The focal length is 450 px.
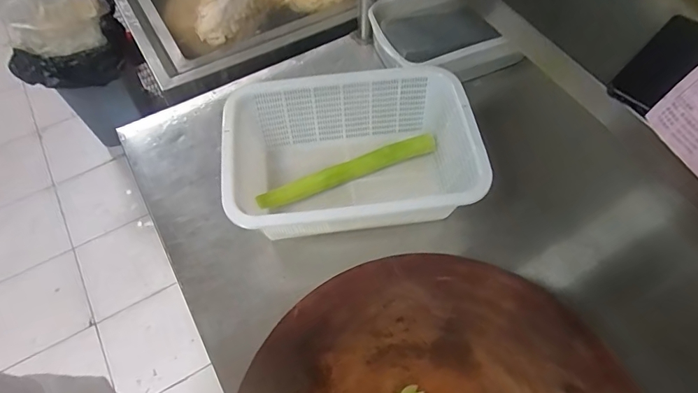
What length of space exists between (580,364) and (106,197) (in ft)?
5.743

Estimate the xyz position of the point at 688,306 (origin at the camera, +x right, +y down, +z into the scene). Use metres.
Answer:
(0.681, 0.221, 0.896)

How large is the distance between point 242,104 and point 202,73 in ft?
0.832

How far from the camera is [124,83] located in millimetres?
1521

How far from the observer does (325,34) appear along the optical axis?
970mm

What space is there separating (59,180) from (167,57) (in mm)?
1069

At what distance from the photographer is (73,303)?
1473 millimetres

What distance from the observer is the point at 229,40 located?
97.1 centimetres

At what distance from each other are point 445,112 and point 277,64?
403mm

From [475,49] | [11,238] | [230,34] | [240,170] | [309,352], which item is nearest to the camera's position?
[309,352]

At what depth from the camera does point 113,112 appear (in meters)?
1.599

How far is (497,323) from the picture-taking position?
0.567 metres

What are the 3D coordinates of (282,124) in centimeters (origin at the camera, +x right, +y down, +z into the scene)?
(-11.3, -12.4, 76.7)

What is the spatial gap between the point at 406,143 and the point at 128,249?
1247 mm

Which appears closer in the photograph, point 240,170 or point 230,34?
point 240,170

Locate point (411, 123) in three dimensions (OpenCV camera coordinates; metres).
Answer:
(0.112, -0.131, 0.800)

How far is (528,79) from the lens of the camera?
90.1 centimetres

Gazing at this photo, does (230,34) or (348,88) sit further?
(230,34)

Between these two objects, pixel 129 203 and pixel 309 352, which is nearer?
pixel 309 352

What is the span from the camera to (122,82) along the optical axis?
1.500 meters

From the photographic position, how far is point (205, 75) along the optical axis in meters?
0.910

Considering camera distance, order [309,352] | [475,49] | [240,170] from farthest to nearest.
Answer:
[475,49] → [240,170] → [309,352]

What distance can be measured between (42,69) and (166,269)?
2.424 ft
